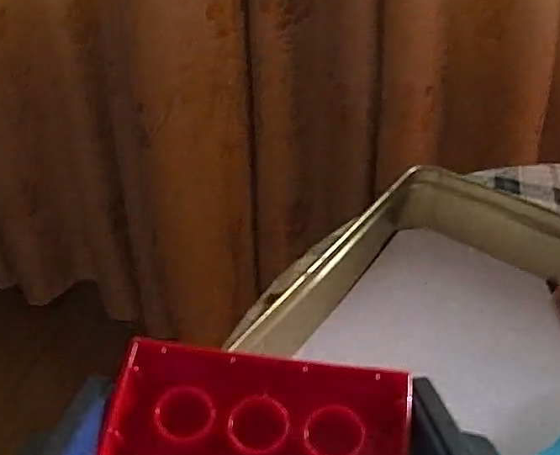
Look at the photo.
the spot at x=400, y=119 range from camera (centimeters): 63.0
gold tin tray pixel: x=483, y=207
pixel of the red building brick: x=256, y=430
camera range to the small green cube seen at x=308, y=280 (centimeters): No small green cube in view
